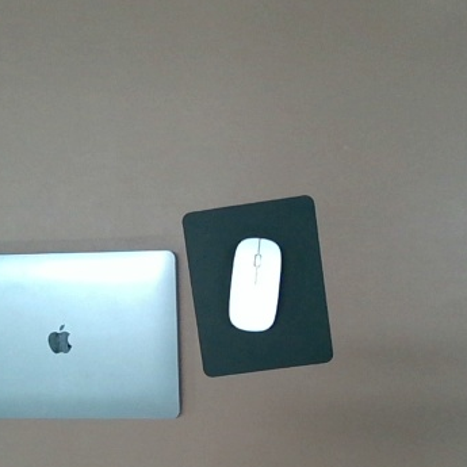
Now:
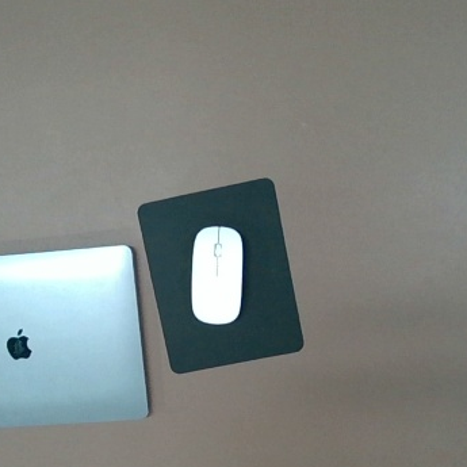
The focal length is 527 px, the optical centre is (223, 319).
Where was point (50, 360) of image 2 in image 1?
[89, 357]
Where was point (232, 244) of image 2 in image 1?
[271, 255]
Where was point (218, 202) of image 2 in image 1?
[260, 215]
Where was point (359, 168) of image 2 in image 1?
[395, 191]
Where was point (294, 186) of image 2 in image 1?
[333, 204]
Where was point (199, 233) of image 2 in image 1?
[240, 243]
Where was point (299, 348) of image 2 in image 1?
[328, 359]
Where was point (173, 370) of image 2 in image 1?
[206, 373]
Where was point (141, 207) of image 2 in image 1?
[186, 216]
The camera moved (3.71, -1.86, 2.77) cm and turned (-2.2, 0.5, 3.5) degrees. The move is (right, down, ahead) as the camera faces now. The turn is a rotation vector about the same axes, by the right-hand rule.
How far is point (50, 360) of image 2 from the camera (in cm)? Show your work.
In image 1: (89, 357)
Lens distortion: small
Corrected for the turn = (89, 357) rotated by (2.2, -0.5, -3.5) degrees = (86, 345)
Disparity in x = 86 - 50 = 36 px
Pixels from centre = 86 - 223 = -137 px
Depth = (focal length × move right - pixels from centre × move ahead) / disparity = (527 × 3.71 - (-137) × 2.77) / 36 = (1955.17 - (-379.49)) / 36 = 2334.66 / 36 = 64.9 cm
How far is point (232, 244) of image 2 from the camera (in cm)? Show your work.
In image 1: (271, 255)
Lens distortion: small
Corrected for the turn = (271, 255) rotated by (2.2, -0.5, -3.5) degrees = (262, 232)
Disparity in x = 262 - 232 = 30 px
Pixels from centre = 262 - 223 = 39 px
Depth = (focal length × move right - pixels from centre × move ahead) / disparity = (527 × 3.71 - 39 × 2.77) / 30 = (1955.17 - 108.03) / 30 = 1847.14 / 30 = 61.6 cm
